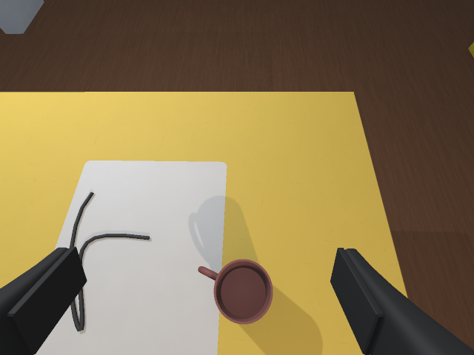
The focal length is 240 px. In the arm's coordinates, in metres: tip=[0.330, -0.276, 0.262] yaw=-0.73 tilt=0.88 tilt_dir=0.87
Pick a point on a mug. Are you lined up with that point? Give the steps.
Mug: at (241, 291)
Spot straight below the gripper: (235, 290)
Gap right in the picture ≈ 0.011 m
Gap up in the picture ≈ -0.001 m
Picture right, in the arm's axes = (cos(yaw), sin(yaw)) = (cos(-0.73), sin(-0.73)) = (0.745, -0.667)
Picture up, in the arm's axes = (-sin(yaw), cos(yaw)) = (0.667, 0.745)
Move = gap right × picture right + gap up × picture up = 0.011 × (0.745, -0.667) + (-0.001) × (0.667, 0.745) = (0.008, -0.008) m
New position = tip + move = (0.330, -0.276) + (0.008, -0.008) = (0.338, -0.284) m
Distance to move = √(0.008² + (-0.008)²) = 0.011 m
Lined up (within 0.02 m)? 0.011 < 0.02, so yes
